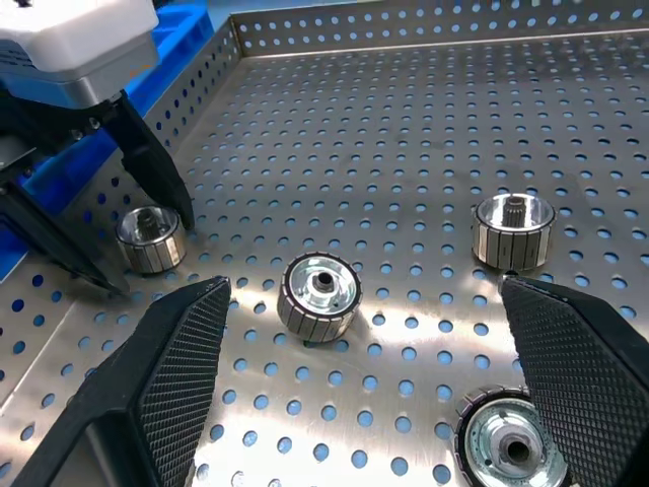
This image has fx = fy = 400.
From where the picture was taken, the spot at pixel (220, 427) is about 18.1 centimeters away.
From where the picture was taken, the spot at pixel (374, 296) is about 21.4 centimeters away.
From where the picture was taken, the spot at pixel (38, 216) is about 18.8 centimeters away.
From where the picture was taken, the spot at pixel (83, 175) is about 24.5 centimeters away.
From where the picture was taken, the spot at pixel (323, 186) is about 28.1 centimeters away.
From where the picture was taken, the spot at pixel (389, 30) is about 39.8 centimeters away.
